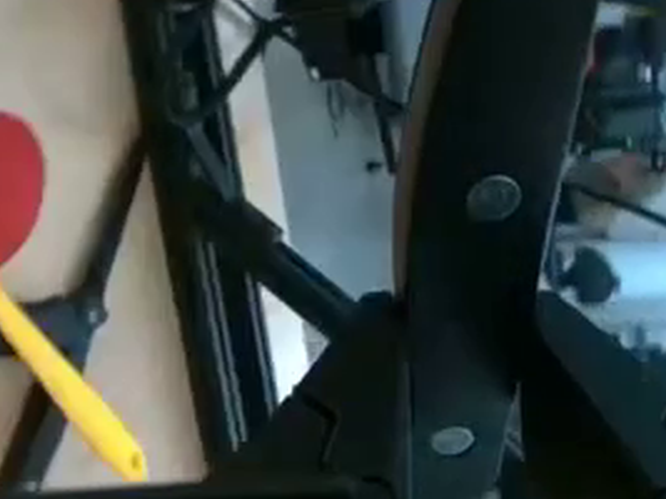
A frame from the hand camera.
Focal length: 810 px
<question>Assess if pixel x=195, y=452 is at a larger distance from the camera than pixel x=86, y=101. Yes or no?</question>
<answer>Yes</answer>
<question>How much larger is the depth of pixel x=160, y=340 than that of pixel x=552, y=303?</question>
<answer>363 mm</answer>
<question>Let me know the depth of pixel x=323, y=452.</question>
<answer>67 mm</answer>
